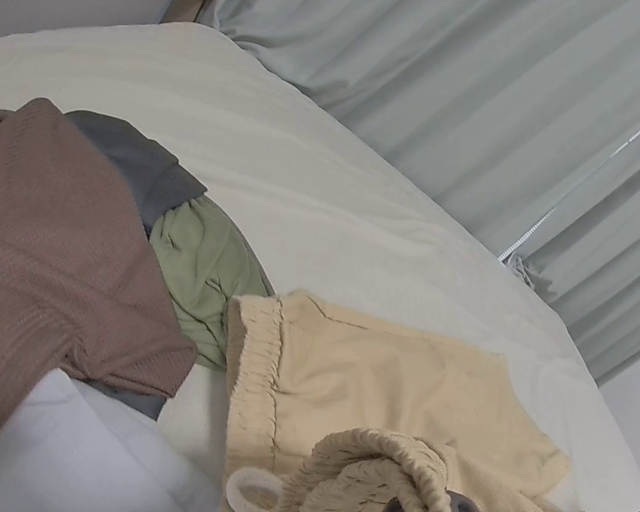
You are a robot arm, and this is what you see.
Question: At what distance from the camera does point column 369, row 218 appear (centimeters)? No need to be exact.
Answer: 59

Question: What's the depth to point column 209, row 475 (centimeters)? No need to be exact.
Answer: 16

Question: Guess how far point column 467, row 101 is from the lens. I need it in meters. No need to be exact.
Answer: 0.99

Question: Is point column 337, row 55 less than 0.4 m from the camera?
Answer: no

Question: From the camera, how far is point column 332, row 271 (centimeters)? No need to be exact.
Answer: 39

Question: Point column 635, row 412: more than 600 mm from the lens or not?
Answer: yes

